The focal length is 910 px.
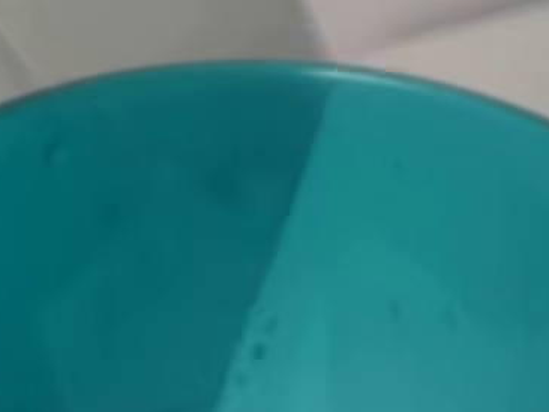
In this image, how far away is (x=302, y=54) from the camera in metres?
0.697

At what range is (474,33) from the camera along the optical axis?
0.592m

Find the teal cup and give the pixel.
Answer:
[209, 331]

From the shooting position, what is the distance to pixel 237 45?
25.07 inches

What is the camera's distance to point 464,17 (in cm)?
62.8

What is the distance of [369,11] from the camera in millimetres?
646

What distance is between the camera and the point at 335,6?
2.140ft
